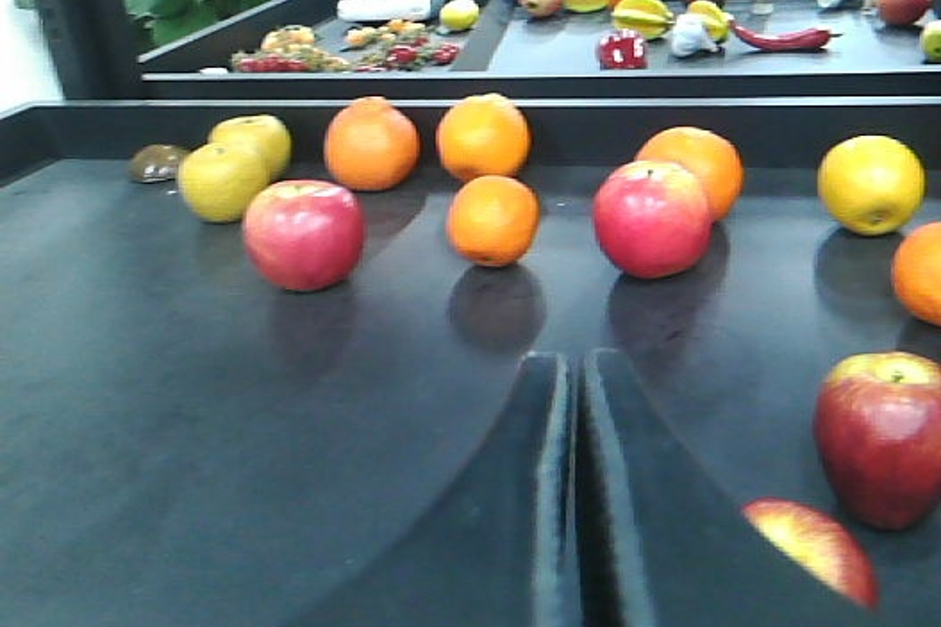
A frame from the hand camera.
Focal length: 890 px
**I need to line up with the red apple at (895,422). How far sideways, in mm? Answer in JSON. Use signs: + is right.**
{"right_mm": 157}

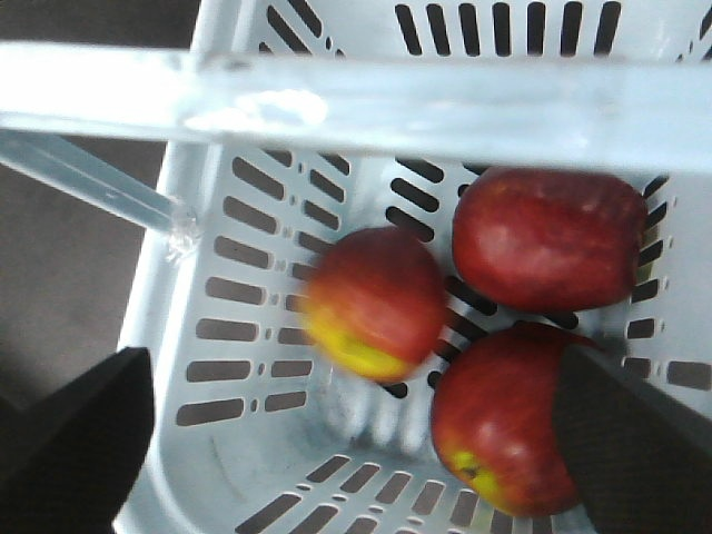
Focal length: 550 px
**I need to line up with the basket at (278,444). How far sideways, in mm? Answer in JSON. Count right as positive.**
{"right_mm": -36}

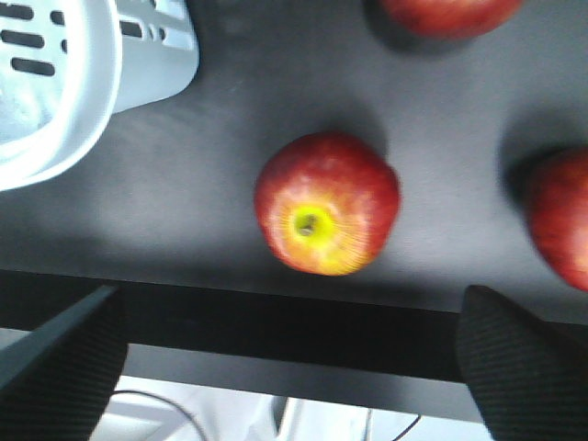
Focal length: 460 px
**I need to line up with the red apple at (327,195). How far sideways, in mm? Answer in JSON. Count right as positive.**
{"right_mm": 16}

